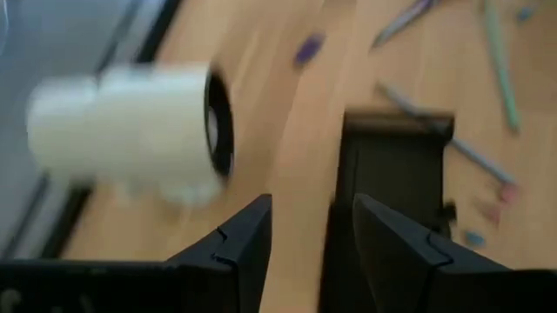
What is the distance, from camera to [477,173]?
29.0 cm

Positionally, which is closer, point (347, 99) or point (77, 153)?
point (77, 153)

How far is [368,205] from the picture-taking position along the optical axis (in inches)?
3.63

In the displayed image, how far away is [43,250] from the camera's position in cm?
36.3

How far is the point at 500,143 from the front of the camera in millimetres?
295

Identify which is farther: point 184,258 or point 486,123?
point 486,123

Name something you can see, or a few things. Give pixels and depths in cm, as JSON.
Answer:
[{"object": "roll", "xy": [130, 130], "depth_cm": 21.8}]

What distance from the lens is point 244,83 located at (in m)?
0.389

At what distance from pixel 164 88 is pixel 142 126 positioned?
0.115 feet

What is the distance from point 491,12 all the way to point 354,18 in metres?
0.163

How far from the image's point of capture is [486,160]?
291 millimetres

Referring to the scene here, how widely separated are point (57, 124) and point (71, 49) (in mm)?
421

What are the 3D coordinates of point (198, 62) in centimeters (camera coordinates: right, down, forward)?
(-12.2, -14.5, 41.9)

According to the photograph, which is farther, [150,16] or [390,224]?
[150,16]

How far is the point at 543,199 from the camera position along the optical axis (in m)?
0.270

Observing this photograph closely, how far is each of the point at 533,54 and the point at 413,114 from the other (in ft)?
0.491

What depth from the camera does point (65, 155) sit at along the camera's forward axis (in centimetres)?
22.9

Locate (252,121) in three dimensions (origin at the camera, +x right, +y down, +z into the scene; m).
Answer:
(-0.037, -0.050, 0.367)
